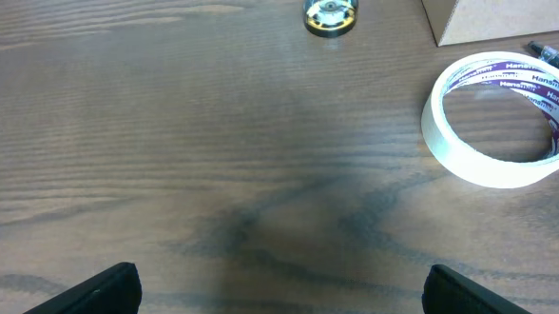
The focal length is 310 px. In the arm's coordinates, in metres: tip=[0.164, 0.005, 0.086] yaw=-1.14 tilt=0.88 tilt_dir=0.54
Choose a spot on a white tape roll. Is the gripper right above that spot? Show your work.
White tape roll: pixel (511, 70)
Going straight down, the gripper lands at: (298, 294)
Offset right in the image ≈ 0.149 m
Offset up in the image ≈ 0.140 m
Image right, in the arm's axes = (cos(yaw), sin(yaw)) = (cos(-1.14), sin(-1.14)) = (0.418, -0.909)
Image up, in the arm's axes = (-sin(yaw), cos(yaw)) = (0.909, 0.418)
Move = offset right × image right + offset up × image up = 0.149 × (0.418, -0.909) + 0.140 × (0.909, 0.418) = (0.190, -0.077) m
New position = tip + move = (0.164, 0.005) + (0.190, -0.077) = (0.354, -0.072) m
Distance to move = √(0.190² + (-0.077)²) = 0.205 m
Lined up (within 0.02 m)? 0.205 ≥ 0.02, so no
